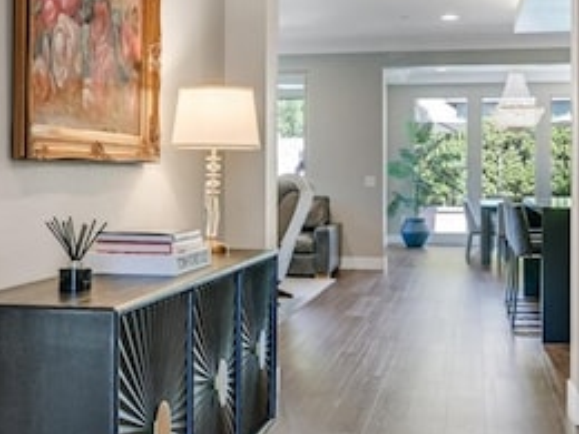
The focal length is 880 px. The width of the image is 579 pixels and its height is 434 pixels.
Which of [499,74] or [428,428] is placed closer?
[428,428]

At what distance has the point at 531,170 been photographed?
1334 centimetres

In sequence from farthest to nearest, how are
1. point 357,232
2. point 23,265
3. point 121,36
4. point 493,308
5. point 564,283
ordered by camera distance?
point 357,232 → point 493,308 → point 564,283 → point 121,36 → point 23,265

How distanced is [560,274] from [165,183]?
135 inches

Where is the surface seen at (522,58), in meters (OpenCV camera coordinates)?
(2.79, -1.90, 10.56)

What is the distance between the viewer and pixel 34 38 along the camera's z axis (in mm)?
2305

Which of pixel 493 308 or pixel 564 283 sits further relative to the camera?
pixel 493 308

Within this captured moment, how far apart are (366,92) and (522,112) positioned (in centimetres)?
196

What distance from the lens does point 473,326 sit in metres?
6.68

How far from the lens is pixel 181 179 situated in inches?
146

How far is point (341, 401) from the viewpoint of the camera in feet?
14.7

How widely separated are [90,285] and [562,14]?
22.9 feet

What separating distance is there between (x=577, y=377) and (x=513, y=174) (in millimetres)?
9614

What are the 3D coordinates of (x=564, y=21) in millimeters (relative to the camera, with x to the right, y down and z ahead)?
(2679, -1915, 8566)

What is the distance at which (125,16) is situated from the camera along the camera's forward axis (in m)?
2.94

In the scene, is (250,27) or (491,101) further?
(491,101)

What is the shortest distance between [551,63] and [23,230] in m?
9.37

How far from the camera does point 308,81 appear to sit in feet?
36.1

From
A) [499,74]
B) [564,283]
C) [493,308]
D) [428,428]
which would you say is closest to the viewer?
[428,428]

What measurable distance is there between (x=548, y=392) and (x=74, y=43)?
10.7 ft

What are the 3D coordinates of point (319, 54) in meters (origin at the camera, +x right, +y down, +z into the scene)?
(0.37, -2.04, 10.94)

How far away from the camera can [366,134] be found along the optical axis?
10.8 metres

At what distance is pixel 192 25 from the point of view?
3837 mm
